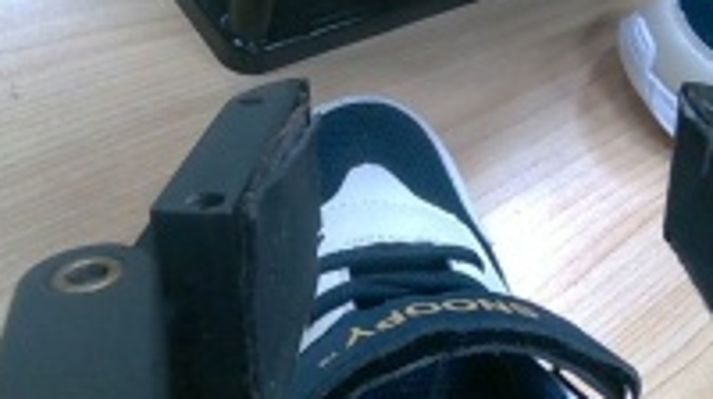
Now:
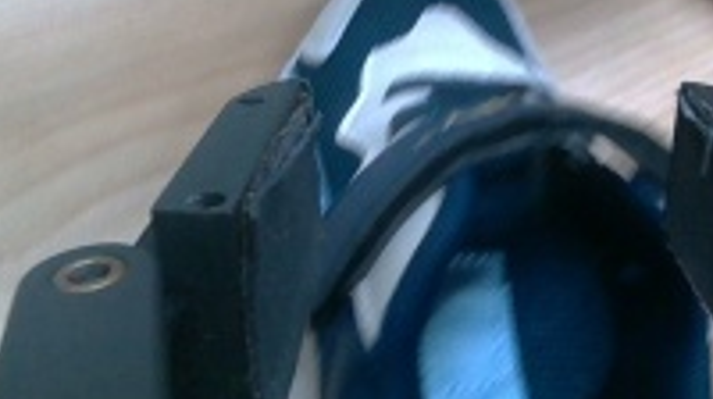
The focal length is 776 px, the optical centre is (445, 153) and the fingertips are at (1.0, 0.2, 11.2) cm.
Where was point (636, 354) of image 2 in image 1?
out of view
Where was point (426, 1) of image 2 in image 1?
[351, 162]
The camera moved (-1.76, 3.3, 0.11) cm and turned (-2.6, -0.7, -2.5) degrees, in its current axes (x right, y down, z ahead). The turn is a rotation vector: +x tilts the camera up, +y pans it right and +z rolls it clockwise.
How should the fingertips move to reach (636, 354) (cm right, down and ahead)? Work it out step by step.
Same point in image 1: out of view, so can't triangulate
Estimated depth ≈ 15.5 cm
Right of the camera = (x − centre x) × depth ÷ focal length = (636 − 445) × 15.5 ÷ 776 = 3.8 cm
Down from the camera = (y − centre y) × depth ÷ focal length = (354 − 153) × 15.5 ÷ 776 = 4.0 cm
From the fingertips = (right, down, depth) − fingertips = (3.8, 4.0, 15.5) − (1.0, 0.2, 11.2) = (2.8, 3.8, 4.3) cm
Is that point where the fingertips would close? no
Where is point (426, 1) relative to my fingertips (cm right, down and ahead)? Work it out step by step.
Same point in image 1: (351, 162)
Lens distortion: small
With the camera's turn undone = (351, 162) rotated by (2.6, 0.7, 2.5) degrees = (361, 123)
Disparity in y = 123 − 1 = 122 px
Pixels from centre = 123 − 153 = -30 px
Depth = (focal length × move down − pixels from centre × move ahead) ÷ disparity = (776 × 3.3 − (-30) × 0.11) ÷ 122 = (2560.8 − (-3.3)) ÷ 122 = 2564.1 ÷ 122 = 21.0 cm
Right of the camera = (x − centre x) × depth ÷ focal length = (426 − 445) × 21.0 ÷ 776 = -0.5 cm
Down from the camera = (y − centre y) × depth ÷ focal length = (1 − 153) × 21.0 ÷ 776 = -4.1 cm
From the fingertips = (right, down, depth) − fingertips = (-0.5, -4.1, 21.0) − (1.0, 0.2, 11.2) = (-1.5, -4.3, 9.8) cm
Is that point where the fingertips would close? no
